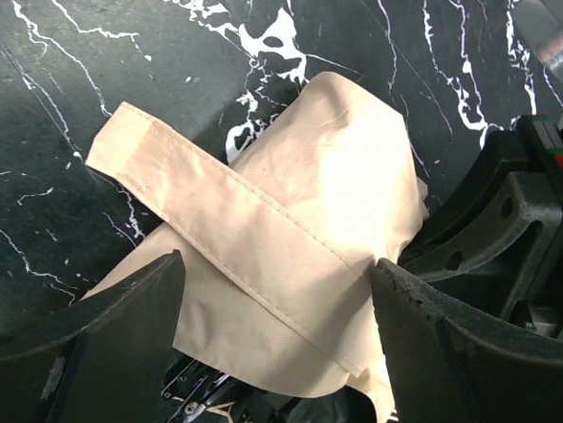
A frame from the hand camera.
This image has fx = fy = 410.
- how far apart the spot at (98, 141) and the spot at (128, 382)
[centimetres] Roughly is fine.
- I get 10 centimetres.
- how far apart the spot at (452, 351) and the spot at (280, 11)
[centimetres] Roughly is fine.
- I get 16 centimetres.
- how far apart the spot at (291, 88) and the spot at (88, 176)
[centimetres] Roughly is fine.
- I get 10 centimetres.
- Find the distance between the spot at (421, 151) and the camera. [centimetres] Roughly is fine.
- 24 centimetres, roughly.
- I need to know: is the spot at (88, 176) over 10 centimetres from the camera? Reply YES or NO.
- YES.
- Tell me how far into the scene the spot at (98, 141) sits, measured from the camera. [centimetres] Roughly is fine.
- It's 16 centimetres away.
